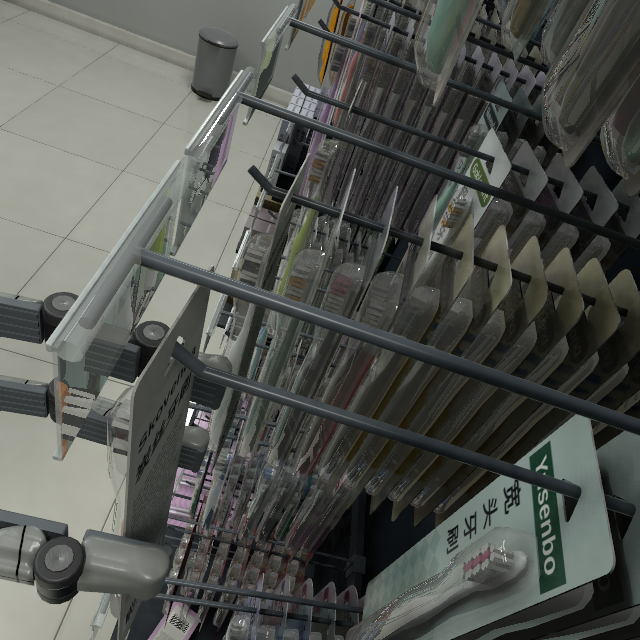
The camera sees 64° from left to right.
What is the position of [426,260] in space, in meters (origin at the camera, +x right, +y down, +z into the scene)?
(0.046, -0.026, 0.222)

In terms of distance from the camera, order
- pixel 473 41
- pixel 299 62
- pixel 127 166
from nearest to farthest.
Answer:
pixel 473 41
pixel 127 166
pixel 299 62

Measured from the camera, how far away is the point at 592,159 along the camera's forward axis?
553 millimetres

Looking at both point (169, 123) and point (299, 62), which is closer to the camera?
point (169, 123)

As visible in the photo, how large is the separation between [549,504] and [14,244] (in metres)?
2.236

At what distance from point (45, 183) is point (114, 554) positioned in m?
2.515

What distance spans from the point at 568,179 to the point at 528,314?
168 millimetres

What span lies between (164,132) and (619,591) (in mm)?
3143

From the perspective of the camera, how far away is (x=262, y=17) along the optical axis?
3348mm

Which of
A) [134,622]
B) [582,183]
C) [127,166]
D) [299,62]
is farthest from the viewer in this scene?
[299,62]

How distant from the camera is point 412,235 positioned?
247mm

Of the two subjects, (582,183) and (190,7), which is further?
(190,7)

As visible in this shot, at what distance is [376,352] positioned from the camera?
0.266 meters

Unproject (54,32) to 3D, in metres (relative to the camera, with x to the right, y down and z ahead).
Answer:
(-1.728, -1.871, 3.350)

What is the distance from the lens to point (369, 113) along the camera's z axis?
0.341 meters

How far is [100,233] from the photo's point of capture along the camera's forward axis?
218.6 cm

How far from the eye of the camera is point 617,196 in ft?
1.286

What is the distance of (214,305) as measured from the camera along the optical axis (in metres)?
2.105

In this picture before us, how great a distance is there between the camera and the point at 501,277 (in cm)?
24.3

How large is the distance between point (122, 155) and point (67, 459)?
1.714 metres

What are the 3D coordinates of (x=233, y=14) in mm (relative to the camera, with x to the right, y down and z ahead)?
(-564, -1991, 3355)

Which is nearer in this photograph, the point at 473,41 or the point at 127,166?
the point at 473,41

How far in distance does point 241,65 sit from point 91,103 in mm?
1139
